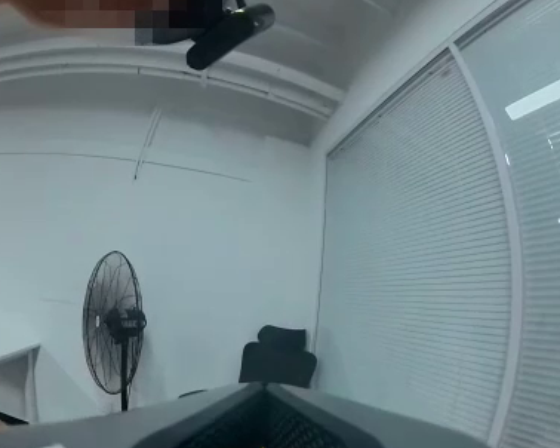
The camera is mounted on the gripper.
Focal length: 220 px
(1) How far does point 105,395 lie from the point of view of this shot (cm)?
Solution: 97.8
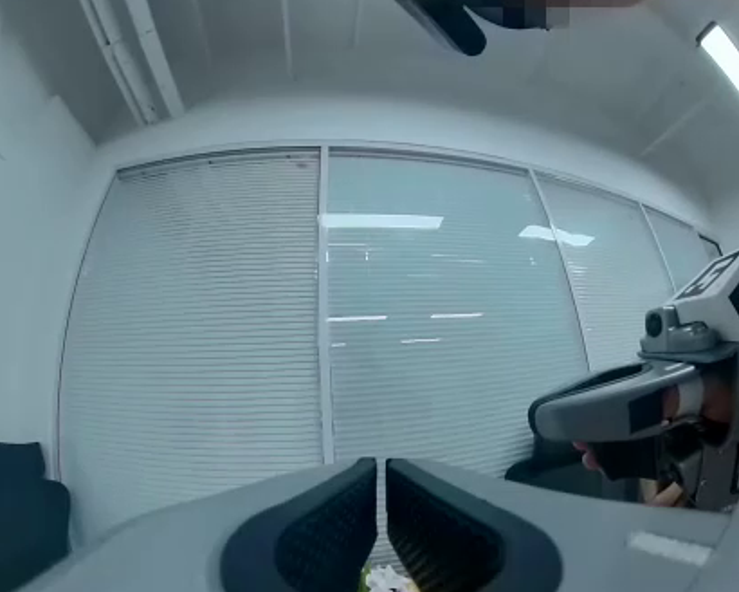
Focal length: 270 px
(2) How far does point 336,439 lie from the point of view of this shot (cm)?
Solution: 77.9
